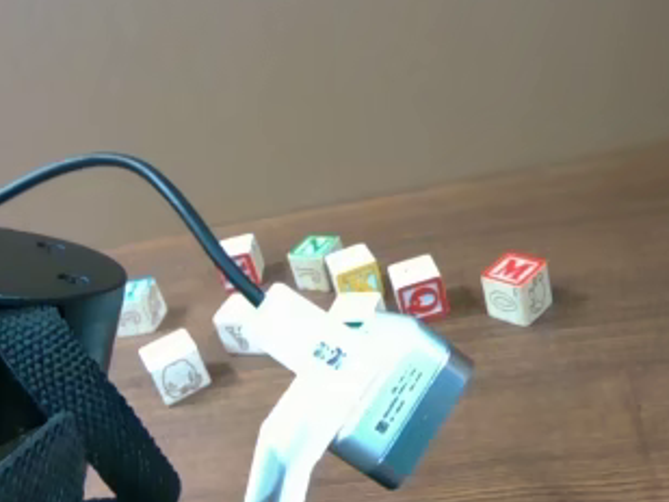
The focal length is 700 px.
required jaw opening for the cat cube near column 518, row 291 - 3.8 centimeters.
